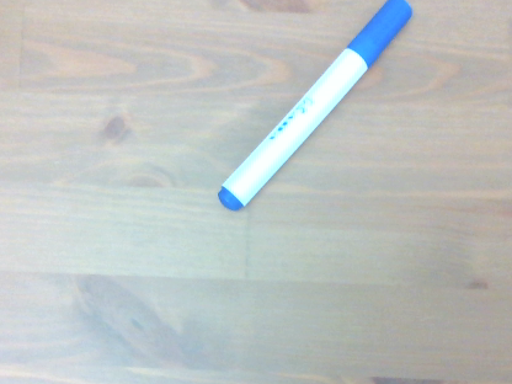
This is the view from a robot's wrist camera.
**depth of the smooth white barrel**
Maybe 14.9 inches.

**Am I right that the smooth white barrel is wider than 1.4 inches? Write 1 for yes and 0 for no.**
0

**What's the end-to-end length of the smooth white barrel?**
Somewhere around 5.6 inches.

